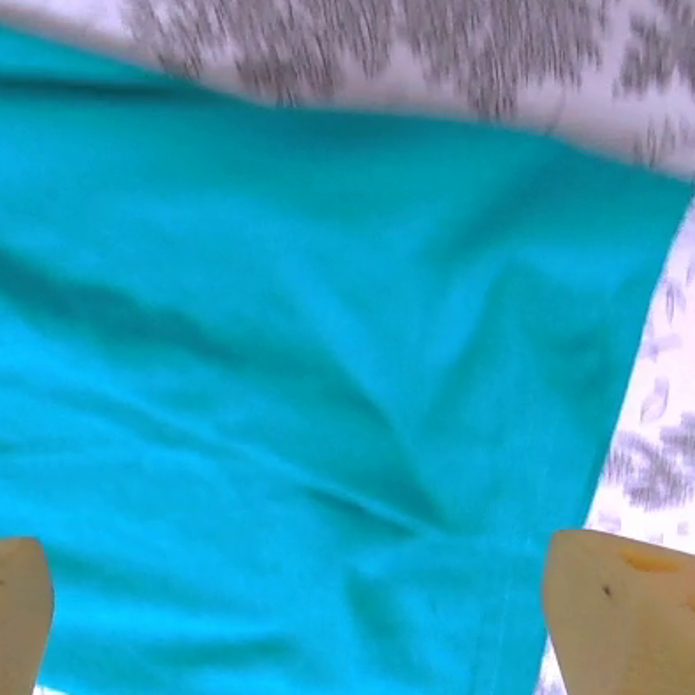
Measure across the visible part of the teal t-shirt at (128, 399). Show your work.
True size: about 19.1 cm
Edges: (61, 689), (201, 91)
Size in pixels = sqrt((201 - 61)^2 + (689 - 91)^2) = 614 px
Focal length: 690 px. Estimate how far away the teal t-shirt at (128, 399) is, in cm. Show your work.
Depth = focal length * true size / size in pixels = 690 * 19.1 / 614 = 21.5 cm
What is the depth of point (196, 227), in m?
0.203
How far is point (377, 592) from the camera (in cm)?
20.5
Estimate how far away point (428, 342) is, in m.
0.199
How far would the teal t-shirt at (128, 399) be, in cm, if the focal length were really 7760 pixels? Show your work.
Depth = focal length * true size / size in pixels = 7760 * 19.1 / 614 = 241.4 cm
